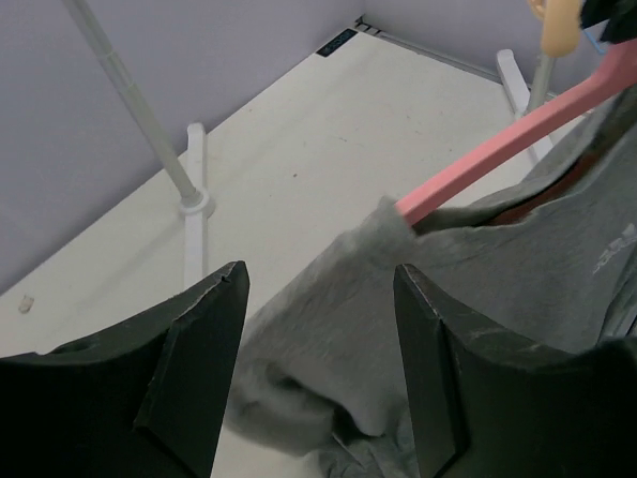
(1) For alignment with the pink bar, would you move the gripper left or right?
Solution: right
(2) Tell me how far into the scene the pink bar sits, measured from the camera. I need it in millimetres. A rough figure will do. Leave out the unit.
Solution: 166
